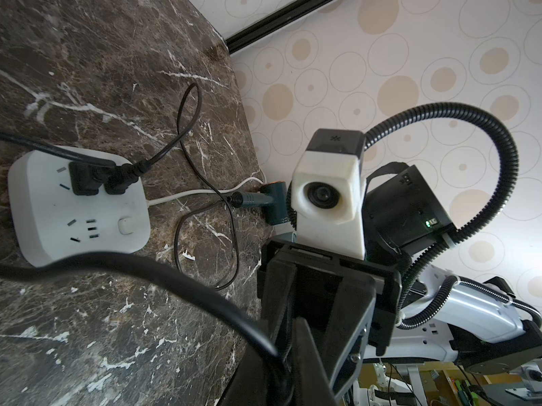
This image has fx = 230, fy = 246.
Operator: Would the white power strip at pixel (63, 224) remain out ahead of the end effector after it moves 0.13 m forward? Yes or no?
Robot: no
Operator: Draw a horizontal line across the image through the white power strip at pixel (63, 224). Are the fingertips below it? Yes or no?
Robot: yes
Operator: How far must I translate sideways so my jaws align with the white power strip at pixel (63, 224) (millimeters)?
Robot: left by 169 mm
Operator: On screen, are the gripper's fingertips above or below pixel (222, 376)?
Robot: above
